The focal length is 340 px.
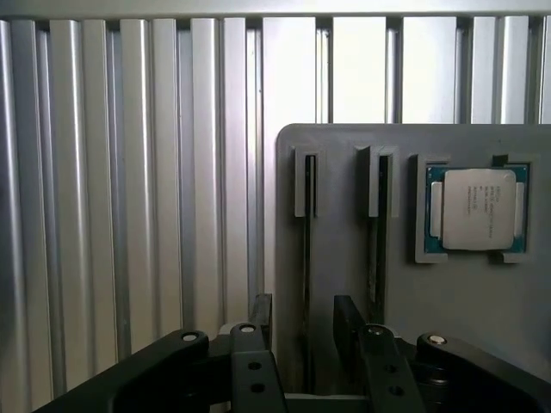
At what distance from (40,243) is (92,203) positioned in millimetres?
40

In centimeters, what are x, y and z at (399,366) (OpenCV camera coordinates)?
(3.1, 3.9, 8.4)

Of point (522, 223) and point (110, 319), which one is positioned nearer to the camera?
point (522, 223)

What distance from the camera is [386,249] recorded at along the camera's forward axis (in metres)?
0.165

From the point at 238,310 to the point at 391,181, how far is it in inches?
4.43

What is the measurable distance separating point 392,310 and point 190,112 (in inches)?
6.39

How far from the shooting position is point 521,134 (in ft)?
0.613

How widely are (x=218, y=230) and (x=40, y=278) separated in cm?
11.1

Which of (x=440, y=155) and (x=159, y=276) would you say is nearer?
(x=440, y=155)

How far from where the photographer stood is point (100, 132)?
7.71 inches

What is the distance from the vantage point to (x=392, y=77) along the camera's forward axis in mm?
195

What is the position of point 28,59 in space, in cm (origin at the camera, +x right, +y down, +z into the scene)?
(-14.2, -8.7, 19.4)

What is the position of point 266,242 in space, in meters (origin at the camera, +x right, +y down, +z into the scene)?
(-0.005, 0.018, 0.197)

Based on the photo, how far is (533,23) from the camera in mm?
193

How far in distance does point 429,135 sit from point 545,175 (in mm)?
69

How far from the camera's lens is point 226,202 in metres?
0.197

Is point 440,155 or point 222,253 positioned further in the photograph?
point 222,253

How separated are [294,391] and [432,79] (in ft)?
0.643

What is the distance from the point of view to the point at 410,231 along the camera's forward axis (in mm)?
189

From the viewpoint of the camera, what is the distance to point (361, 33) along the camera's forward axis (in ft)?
0.628

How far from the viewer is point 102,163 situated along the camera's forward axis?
0.197m
